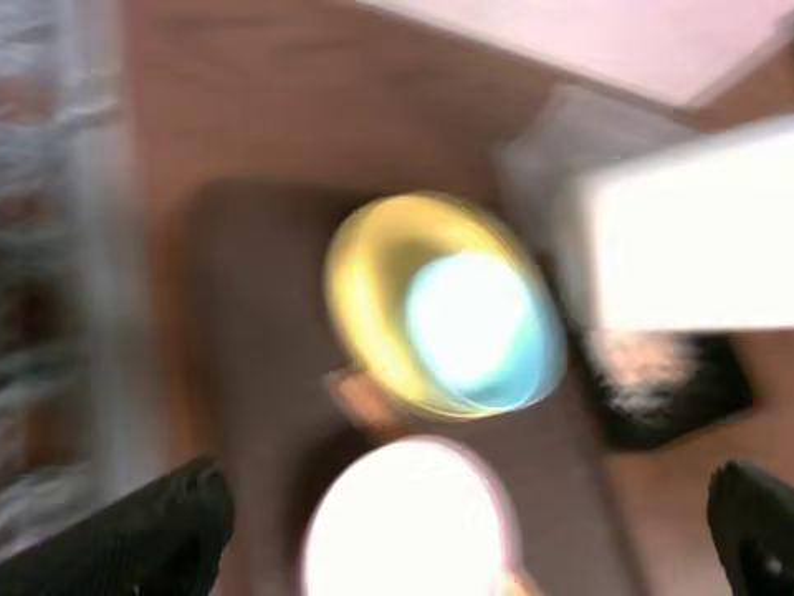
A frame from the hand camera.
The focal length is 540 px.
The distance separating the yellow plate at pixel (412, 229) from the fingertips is thirty-five centimetres.
